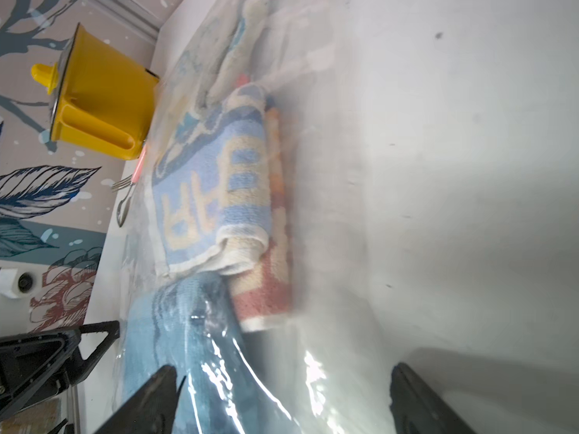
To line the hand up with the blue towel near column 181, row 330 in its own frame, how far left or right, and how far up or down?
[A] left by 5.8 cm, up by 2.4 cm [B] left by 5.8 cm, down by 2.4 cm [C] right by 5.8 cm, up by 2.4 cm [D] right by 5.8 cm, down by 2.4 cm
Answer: [B]
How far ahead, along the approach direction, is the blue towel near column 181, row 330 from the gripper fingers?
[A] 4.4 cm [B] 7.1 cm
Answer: [A]
